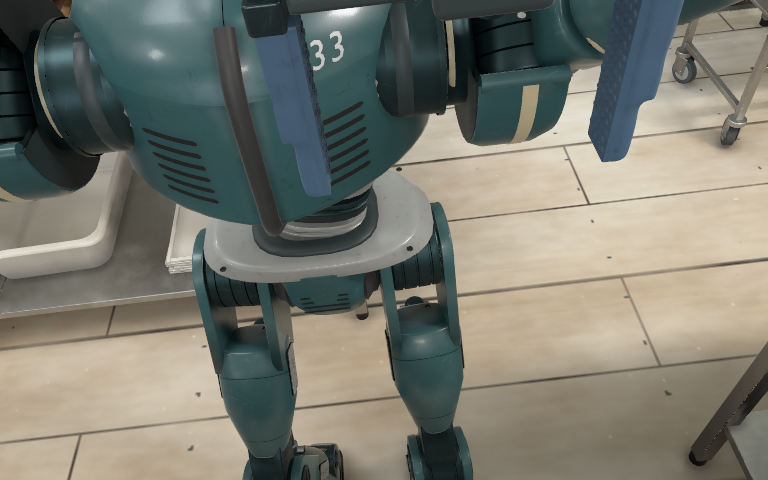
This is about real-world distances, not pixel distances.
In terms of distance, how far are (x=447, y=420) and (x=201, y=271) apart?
440mm

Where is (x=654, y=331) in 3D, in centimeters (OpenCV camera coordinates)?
(75.8, 25.6, 169.4)

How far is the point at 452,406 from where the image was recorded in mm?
935

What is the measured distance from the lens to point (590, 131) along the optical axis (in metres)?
0.254

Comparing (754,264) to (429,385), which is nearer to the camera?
(429,385)

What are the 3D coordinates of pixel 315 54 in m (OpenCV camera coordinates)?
(-0.049, -0.134, 0.435)

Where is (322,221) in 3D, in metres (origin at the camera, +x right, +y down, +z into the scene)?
(-0.074, -0.022, 0.728)

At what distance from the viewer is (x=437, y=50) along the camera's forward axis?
1.536ft

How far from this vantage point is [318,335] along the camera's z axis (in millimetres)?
1779

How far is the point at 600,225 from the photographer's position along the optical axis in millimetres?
1969

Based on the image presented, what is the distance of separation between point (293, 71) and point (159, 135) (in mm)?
309

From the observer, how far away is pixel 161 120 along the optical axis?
461mm

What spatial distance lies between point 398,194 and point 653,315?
3.986 ft

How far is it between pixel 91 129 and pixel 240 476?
1.244 m

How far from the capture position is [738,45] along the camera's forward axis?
2571mm

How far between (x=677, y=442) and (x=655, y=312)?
0.387m

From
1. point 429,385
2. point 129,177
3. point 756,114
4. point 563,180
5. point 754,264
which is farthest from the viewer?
point 756,114

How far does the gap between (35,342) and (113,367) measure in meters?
0.294

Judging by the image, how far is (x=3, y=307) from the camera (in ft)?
5.463

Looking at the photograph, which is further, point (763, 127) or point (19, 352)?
point (763, 127)

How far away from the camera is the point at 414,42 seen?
1.528 feet

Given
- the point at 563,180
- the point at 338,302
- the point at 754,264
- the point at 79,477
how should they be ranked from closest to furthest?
the point at 338,302
the point at 79,477
the point at 754,264
the point at 563,180

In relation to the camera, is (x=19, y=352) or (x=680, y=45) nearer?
(x=19, y=352)
